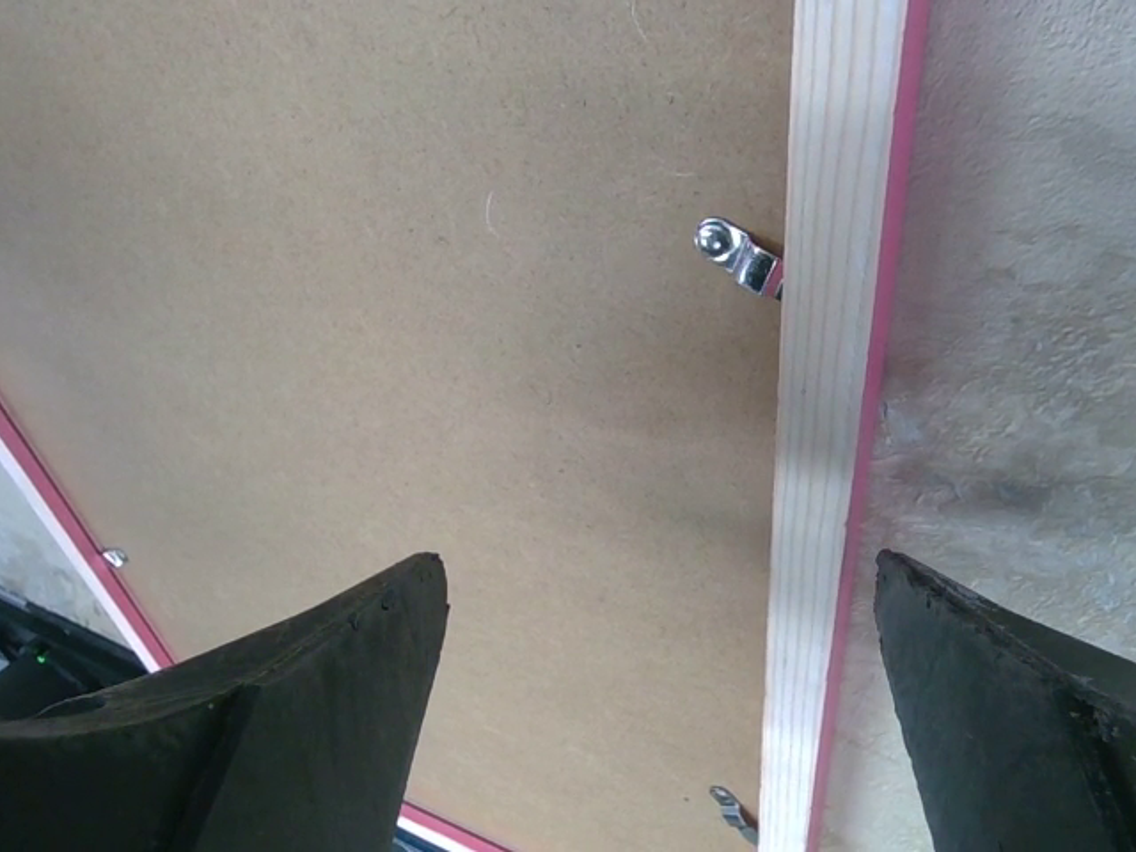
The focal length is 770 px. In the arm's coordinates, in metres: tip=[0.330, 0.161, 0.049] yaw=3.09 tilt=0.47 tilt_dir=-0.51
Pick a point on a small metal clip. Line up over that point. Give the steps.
Small metal clip: pixel (723, 240)
Spot straight below the gripper: (719, 478)
Offset right in the image ≈ 0.003 m
Offset up in the image ≈ 0.059 m
Image right, in the arm's axes = (cos(yaw), sin(yaw)) = (cos(3.09), sin(3.09)) = (-0.999, 0.052)
Image up, in the arm's axes = (-sin(yaw), cos(yaw)) = (-0.052, -0.999)
Move = offset right × image right + offset up × image up = 0.003 × (-0.999, 0.052) + 0.059 × (-0.052, -0.999) = (-0.006, -0.059) m
Target = tip + move = (0.330, 0.161) + (-0.006, -0.059) = (0.324, 0.102) m
Length of the move = √((-0.006)² + (-0.059)²) = 0.059 m
Lined up to begin with (within 0.02 m)? 0.059 ≥ 0.02, so no
